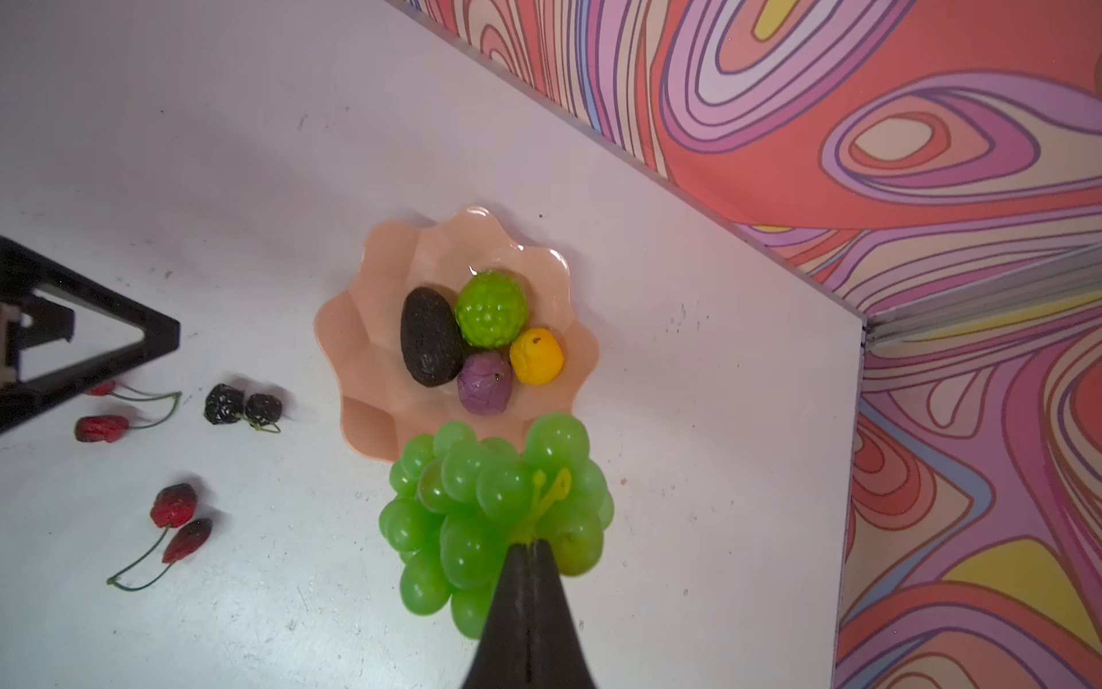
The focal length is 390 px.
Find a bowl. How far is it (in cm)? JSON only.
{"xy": [392, 410], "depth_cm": 35.2}
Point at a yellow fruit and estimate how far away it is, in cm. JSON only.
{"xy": [534, 352], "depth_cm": 36.1}
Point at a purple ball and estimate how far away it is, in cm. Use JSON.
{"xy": [488, 371], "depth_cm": 35.4}
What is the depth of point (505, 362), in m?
0.366
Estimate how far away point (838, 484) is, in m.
0.512
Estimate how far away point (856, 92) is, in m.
0.415
